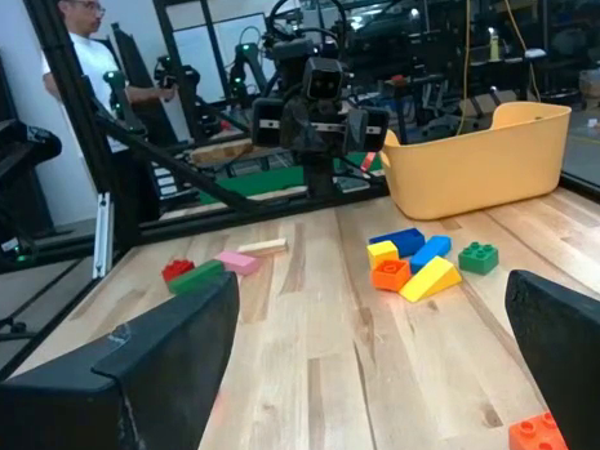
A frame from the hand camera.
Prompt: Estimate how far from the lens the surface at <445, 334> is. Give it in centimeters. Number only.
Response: 36.5

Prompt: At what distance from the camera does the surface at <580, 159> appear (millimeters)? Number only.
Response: 2922

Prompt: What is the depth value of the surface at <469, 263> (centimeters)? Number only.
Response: 44.7

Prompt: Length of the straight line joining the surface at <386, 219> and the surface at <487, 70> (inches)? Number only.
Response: 111.7

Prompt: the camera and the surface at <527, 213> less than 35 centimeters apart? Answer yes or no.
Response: no

